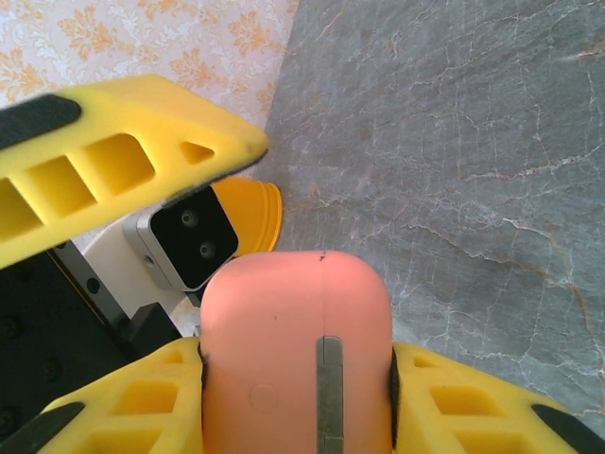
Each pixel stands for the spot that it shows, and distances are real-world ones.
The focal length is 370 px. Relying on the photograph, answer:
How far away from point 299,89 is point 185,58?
18.5 cm

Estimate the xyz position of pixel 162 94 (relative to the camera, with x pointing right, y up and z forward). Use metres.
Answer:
(-0.032, 0.028, 0.081)

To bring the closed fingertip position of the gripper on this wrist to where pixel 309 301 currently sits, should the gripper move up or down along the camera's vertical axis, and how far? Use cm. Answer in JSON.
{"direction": "up", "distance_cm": 1.9}

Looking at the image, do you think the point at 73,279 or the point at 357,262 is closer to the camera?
the point at 357,262

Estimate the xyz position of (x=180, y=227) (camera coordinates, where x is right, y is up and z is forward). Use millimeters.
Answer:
(-58, -2, 170)

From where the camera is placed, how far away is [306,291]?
7.6 cm

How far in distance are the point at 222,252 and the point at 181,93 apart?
0.109 meters

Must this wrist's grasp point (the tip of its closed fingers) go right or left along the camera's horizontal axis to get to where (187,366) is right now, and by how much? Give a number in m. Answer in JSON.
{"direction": "left", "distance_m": 0.025}

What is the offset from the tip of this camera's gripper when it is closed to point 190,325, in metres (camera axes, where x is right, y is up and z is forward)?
(-0.198, -0.138, 0.534)

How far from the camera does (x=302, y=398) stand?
0.244 ft

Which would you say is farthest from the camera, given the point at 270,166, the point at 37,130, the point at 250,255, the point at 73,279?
the point at 270,166

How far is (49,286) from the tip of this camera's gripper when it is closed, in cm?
8.2

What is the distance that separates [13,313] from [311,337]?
0.269 ft

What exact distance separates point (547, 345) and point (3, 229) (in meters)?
0.193

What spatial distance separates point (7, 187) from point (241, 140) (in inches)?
1.79

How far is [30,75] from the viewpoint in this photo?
1.403ft

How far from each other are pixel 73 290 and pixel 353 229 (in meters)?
0.206

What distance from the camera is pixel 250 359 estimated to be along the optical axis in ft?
0.248

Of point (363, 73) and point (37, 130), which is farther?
point (363, 73)

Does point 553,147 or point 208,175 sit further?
point 553,147

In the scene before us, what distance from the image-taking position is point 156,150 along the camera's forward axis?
72 millimetres

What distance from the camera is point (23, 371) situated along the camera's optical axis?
94 millimetres

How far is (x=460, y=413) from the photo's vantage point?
0.216 feet

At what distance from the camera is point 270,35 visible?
528mm

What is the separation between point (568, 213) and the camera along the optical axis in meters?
0.160

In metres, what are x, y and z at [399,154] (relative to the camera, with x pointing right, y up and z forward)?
(0.065, 0.048, 0.258)

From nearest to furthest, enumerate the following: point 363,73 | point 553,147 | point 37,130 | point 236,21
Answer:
point 37,130
point 553,147
point 363,73
point 236,21
